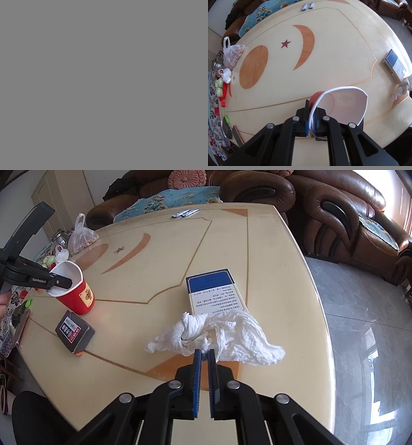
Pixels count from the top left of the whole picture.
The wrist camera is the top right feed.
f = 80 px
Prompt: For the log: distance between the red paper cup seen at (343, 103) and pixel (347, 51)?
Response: ~142 mm

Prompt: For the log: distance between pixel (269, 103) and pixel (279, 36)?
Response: ~243 mm

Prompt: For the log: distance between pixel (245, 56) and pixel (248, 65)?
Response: ~85 mm

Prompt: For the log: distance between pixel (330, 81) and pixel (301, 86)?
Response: ~71 mm

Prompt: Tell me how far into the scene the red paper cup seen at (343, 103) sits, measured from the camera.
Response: ~123 mm

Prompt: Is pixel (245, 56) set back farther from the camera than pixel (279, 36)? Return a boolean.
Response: true

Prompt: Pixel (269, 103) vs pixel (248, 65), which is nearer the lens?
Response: pixel (269, 103)

